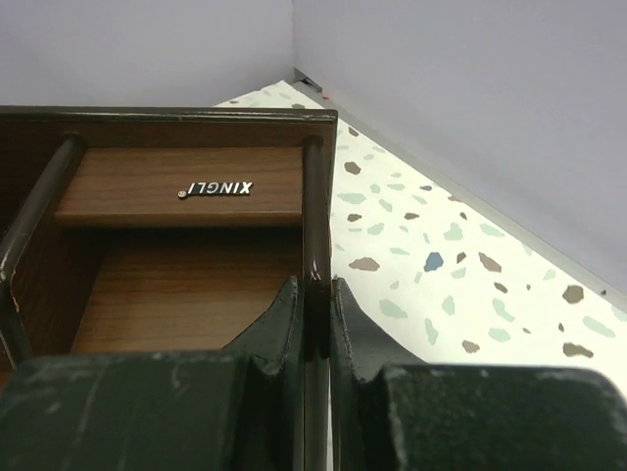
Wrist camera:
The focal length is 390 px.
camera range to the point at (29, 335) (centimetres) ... 12.9
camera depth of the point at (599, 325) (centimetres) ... 26.4
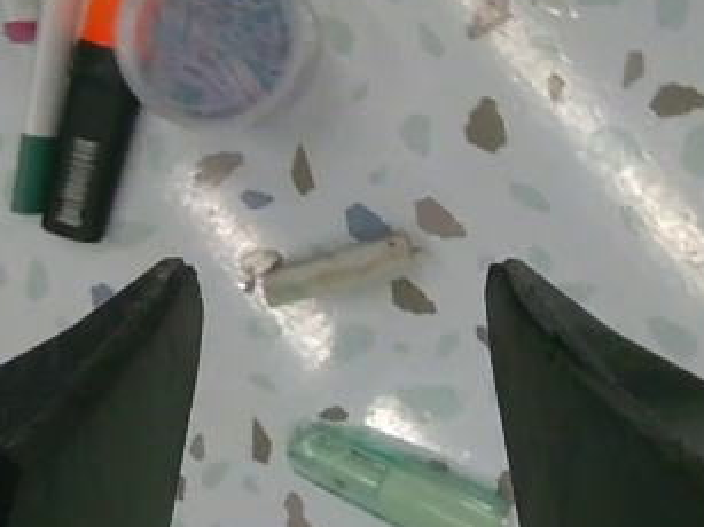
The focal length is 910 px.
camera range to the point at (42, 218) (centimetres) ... 33.6
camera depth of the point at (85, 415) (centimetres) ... 8.8
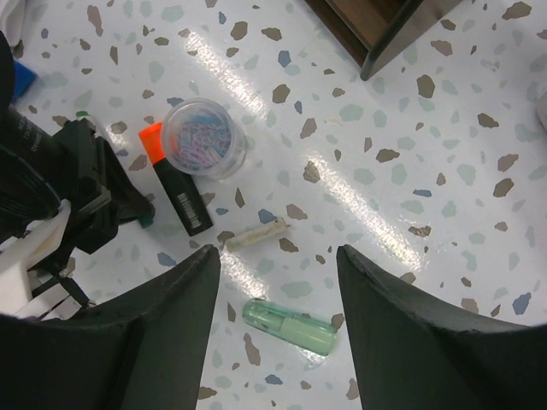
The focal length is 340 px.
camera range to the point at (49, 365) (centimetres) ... 4.6
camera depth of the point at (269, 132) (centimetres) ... 30.8
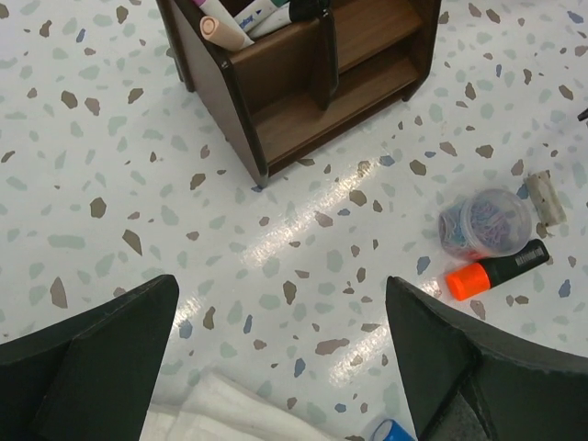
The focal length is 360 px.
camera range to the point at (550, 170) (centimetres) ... 37.4
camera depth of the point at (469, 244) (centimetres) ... 30.6
